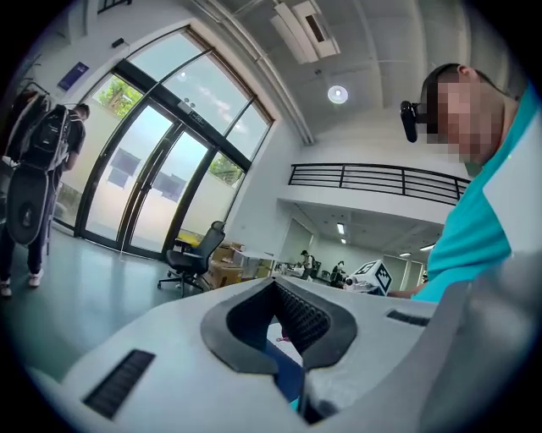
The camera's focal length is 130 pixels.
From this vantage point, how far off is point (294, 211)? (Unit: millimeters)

4703 millimeters

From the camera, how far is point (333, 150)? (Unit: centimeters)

356 centimeters

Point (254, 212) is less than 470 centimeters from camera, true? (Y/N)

Y

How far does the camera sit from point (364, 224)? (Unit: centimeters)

355 centimeters

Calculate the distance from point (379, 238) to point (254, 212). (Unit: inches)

197 inches

